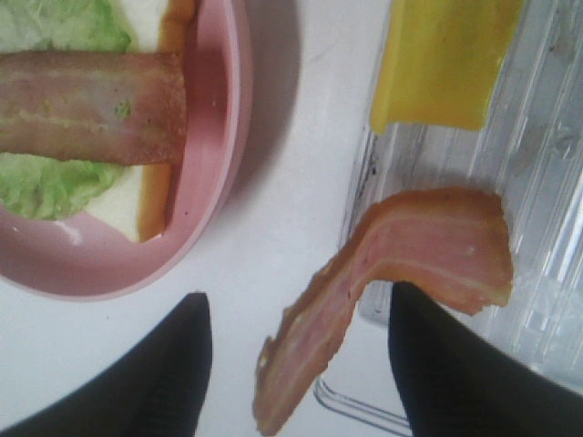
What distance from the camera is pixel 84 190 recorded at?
0.647 feet

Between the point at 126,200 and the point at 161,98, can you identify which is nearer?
the point at 161,98

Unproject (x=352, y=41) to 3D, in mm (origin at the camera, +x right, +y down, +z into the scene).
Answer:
(23, -63, 178)

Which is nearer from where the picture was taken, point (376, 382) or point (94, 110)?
point (94, 110)

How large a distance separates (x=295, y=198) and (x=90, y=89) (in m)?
0.09

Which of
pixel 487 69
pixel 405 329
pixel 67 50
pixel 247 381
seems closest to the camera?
pixel 405 329

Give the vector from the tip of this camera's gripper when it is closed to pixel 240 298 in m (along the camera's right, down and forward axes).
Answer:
(-0.025, 0.016, 0.104)

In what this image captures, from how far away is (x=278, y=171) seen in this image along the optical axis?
0.20 meters

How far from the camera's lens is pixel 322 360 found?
0.487 feet

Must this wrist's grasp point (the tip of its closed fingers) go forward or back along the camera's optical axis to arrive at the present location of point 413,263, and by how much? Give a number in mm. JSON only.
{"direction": "forward", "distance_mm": 61}

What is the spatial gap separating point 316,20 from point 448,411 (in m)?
0.15

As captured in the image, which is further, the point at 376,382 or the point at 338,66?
the point at 376,382

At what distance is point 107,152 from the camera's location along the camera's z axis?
0.601 ft

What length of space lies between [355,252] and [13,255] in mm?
185

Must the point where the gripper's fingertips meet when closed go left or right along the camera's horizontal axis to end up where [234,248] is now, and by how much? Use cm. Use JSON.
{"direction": "left", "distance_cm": 2.8}

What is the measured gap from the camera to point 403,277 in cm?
18.6

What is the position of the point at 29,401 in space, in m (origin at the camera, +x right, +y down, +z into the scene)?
(-0.168, 0.128, 0.295)

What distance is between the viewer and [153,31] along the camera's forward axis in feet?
0.57

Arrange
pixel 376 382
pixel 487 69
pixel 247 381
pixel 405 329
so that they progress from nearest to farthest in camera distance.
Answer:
pixel 405 329
pixel 487 69
pixel 376 382
pixel 247 381

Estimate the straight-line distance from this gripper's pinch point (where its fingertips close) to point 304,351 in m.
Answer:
0.02

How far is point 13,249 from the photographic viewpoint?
0.774 ft

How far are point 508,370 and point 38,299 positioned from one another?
266 mm

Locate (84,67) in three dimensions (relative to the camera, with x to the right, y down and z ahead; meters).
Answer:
(-0.082, -0.053, 0.181)

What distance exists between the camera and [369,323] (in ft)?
0.68

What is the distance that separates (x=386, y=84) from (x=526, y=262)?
4.35 inches

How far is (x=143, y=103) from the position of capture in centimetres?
17.5

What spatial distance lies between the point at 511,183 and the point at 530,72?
40 millimetres
